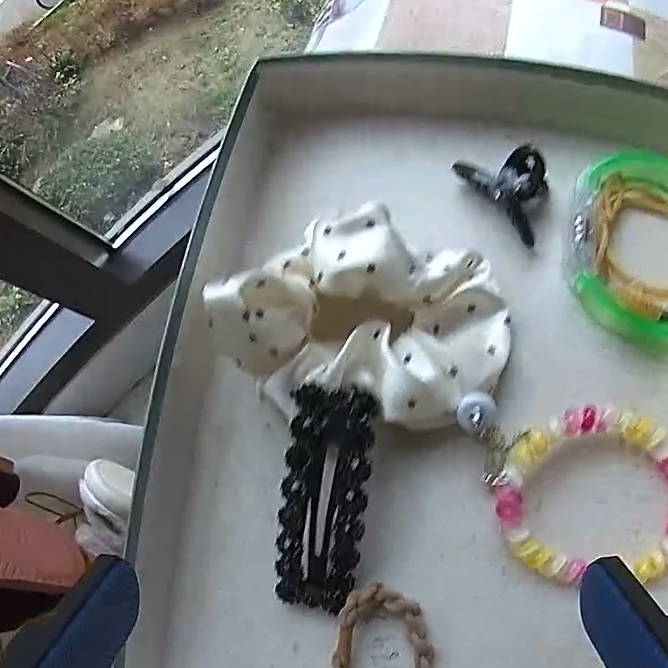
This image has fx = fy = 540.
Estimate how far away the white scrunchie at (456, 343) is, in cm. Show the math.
Real size ≈ 9.2 cm
Edges: (262, 392), (485, 260)
Size in the image = √((485 − 262)² + (392 − 260)²) = 259 px
Depth = focal length × real size / size in the image = 540 × 9.2 / 259 = 19.2 cm
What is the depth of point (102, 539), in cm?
60.6
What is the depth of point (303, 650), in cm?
19.1
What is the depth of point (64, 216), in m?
0.600
